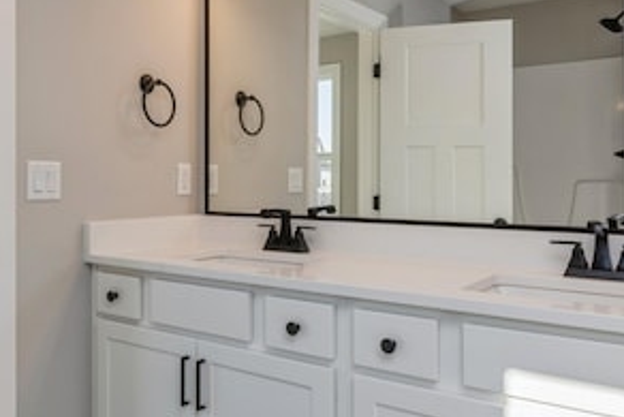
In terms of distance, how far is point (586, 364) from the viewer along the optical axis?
1300 mm

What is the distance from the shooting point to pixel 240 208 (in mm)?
2394

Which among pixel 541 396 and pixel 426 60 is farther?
pixel 426 60

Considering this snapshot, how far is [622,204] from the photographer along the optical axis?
69.7 inches

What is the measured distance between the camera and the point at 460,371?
1.42 metres

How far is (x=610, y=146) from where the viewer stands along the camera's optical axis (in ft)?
5.86

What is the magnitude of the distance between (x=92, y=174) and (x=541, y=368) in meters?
1.43

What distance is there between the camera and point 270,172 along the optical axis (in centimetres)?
235

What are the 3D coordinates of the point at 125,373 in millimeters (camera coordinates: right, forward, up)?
(-599, 1960, -521)

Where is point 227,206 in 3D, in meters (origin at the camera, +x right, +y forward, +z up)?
(-0.34, 2.42, 0.01)

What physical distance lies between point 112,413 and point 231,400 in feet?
1.67

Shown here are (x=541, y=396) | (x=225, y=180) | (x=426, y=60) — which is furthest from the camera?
(x=225, y=180)

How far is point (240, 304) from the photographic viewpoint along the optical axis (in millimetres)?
1714

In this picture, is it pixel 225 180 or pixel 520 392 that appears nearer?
pixel 520 392

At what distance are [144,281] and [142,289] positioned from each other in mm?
28

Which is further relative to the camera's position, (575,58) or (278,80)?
(278,80)

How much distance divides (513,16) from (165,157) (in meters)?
1.24

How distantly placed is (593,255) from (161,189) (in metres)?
1.39

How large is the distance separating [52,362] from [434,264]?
4.02 ft

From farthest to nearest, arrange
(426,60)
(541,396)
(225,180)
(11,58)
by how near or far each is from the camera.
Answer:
(225,180)
(426,60)
(11,58)
(541,396)

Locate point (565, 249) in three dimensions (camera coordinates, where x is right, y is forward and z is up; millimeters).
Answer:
(659, 1828, -106)

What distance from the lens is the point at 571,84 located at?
184 cm

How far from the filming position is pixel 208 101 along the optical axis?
8.05 ft
